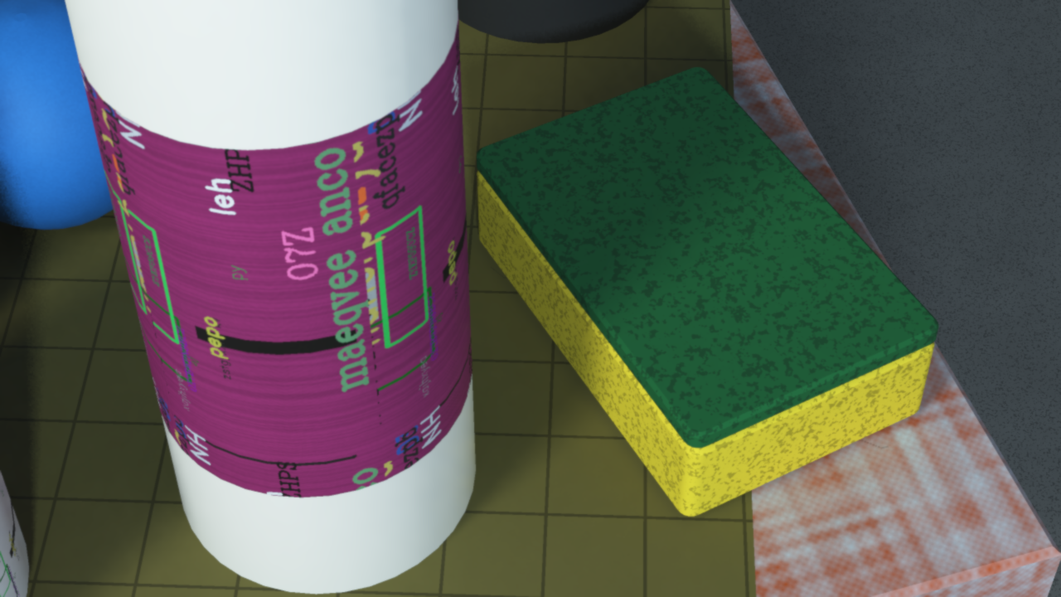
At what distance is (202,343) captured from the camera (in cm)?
40.8

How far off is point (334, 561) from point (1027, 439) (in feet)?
3.008

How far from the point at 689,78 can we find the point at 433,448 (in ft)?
0.495

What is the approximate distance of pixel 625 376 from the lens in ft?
1.588

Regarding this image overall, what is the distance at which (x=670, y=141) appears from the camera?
52.7 cm

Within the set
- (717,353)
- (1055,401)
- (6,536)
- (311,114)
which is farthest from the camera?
(1055,401)

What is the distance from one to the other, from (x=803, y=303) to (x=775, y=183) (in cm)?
4.3

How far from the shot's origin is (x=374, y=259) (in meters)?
0.391

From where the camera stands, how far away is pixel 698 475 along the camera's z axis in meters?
0.472

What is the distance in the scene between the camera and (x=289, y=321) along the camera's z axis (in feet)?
1.300

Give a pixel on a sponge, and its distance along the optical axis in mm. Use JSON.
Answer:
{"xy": [702, 288], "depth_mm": 491}

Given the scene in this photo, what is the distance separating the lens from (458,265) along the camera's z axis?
0.424 meters

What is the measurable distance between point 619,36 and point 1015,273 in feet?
2.797

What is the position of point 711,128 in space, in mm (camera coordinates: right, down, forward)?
(50, -47, 531)

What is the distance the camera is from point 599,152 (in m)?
0.524

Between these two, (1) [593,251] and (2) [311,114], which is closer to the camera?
(2) [311,114]

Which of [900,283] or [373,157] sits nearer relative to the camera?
[373,157]

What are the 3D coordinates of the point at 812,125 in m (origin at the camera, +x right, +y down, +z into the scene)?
(0.220, -0.135, 1.501)
